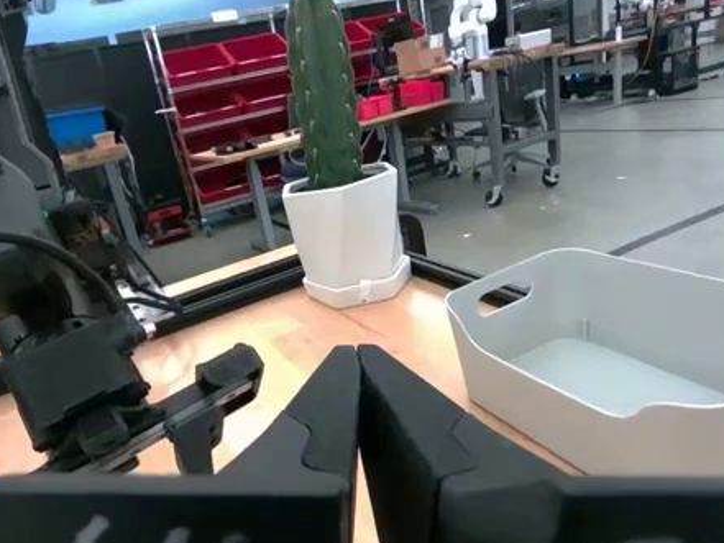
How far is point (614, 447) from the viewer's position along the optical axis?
0.298m

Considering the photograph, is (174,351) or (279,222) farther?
(279,222)

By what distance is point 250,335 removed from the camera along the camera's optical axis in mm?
566

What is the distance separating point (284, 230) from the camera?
390.7 centimetres

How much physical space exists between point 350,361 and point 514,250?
2.948 metres

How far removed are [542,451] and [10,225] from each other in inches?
12.96

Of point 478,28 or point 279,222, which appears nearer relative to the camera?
point 478,28

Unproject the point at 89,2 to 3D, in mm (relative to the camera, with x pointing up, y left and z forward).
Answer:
(1972, 1991, 3677)

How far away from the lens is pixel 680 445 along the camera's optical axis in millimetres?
269

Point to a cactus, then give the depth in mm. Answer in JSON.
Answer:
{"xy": [325, 92], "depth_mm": 551}

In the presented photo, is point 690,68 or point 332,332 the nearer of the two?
point 332,332

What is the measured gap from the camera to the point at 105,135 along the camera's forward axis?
247.4 cm

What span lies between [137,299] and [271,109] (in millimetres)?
3496

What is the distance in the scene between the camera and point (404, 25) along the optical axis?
364.1 centimetres

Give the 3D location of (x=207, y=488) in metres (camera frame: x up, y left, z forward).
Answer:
(-0.014, 0.010, 0.034)

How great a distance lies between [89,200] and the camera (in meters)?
0.328

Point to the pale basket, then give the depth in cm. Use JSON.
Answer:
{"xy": [627, 371], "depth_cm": 41.3}

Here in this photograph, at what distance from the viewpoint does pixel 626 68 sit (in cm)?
597.3

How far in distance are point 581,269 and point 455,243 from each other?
2.753 m
